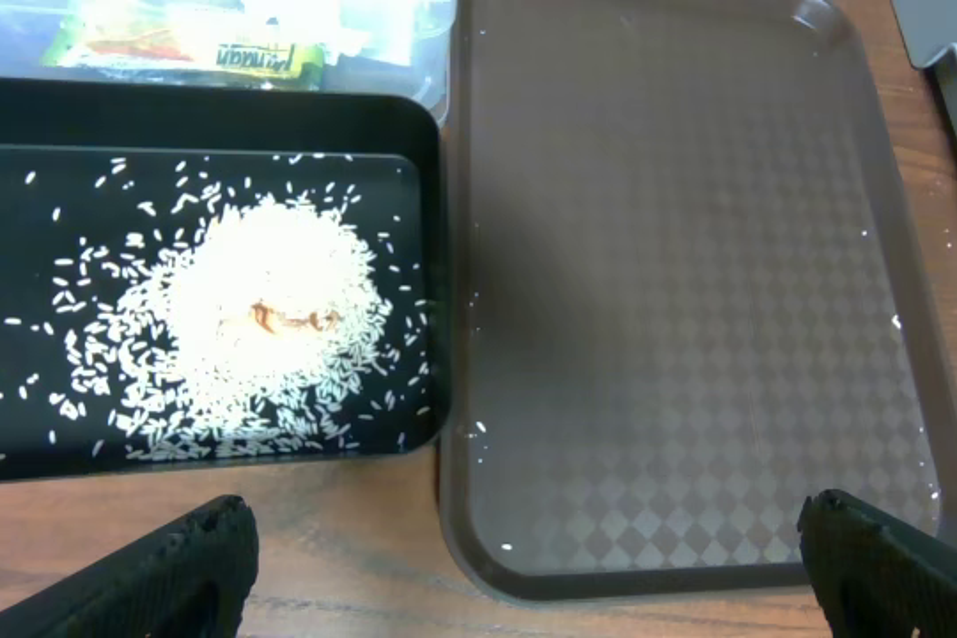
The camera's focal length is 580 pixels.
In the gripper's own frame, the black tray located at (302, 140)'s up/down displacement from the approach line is 0.022 meters up.
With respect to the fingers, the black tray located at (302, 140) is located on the left.
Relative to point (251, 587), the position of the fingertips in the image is higher.
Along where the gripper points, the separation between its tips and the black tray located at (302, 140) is 0.258 meters.
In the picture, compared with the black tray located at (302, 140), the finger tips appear lower.
